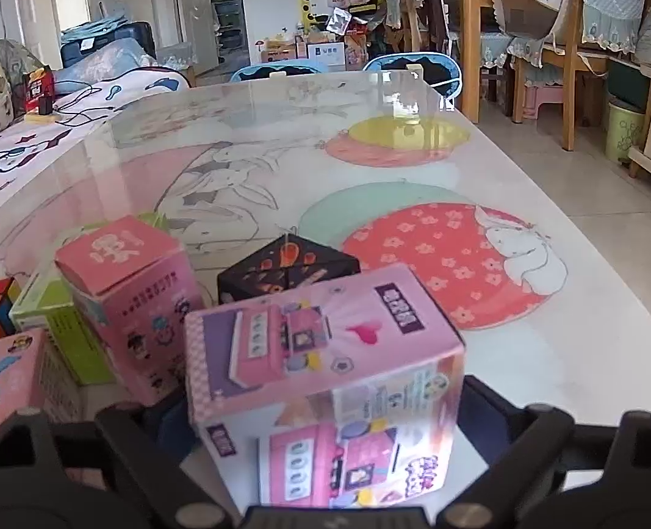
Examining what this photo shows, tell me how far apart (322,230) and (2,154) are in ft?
3.925

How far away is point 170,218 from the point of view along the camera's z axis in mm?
353

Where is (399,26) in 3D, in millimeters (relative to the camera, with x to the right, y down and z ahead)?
(411, -1344, 2301)

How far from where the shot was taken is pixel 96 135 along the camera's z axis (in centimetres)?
64.7

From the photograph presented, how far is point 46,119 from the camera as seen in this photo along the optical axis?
1242 mm

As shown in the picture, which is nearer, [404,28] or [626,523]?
[626,523]

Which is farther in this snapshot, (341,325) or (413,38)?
(413,38)

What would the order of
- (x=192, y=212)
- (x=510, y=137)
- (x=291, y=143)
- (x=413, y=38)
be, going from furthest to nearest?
(x=413, y=38)
(x=510, y=137)
(x=291, y=143)
(x=192, y=212)

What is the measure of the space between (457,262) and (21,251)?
13.93 inches

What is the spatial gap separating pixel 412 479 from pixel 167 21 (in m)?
4.394

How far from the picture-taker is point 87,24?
1619 mm

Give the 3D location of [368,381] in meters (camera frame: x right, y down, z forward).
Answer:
(0.009, 0.025, 0.097)

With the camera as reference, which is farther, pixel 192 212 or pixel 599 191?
pixel 599 191

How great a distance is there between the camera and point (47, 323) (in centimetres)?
17.7

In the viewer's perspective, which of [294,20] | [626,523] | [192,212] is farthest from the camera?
[294,20]

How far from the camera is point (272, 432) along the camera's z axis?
9.6 centimetres

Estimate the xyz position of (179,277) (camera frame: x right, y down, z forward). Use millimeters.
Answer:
(-46, 4, 139)

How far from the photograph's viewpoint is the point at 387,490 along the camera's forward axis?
118 mm

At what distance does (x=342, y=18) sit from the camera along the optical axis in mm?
3614

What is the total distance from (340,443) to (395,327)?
0.031 metres

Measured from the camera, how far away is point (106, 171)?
482 millimetres

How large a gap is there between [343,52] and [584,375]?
13.109 feet

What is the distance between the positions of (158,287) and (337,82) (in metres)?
0.718
